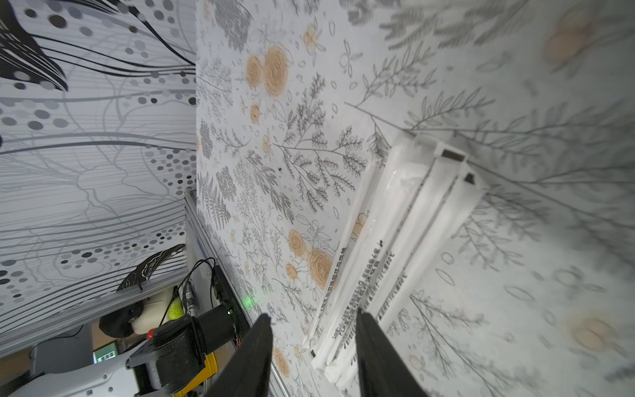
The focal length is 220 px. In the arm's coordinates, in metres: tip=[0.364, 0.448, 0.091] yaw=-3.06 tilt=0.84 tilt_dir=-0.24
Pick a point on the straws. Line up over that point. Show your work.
Straws: pixel (395, 223)
Going straight down, the gripper lands at: (400, 263)
Gap right in the image: about -0.004 m
Gap up in the image: about 0.024 m
Image right, in the arm's axes = (cos(yaw), sin(yaw)) = (cos(-3.06), sin(-3.06)) = (-0.997, -0.082)
Image up, in the arm's axes = (-sin(yaw), cos(yaw)) = (0.082, -0.997)
Move = gap right * image right + gap up * image up = -0.004 * (-0.997, -0.082) + 0.024 * (0.082, -0.997) = (0.006, -0.024) m
New position = tip + move = (0.364, 0.448) + (0.006, -0.024) = (0.370, 0.424) m
Length of the move = sqrt(0.006^2 + (-0.024)^2) = 0.025 m
Lined up before the move (within 0.02 m)? 0.025 >= 0.02, so no
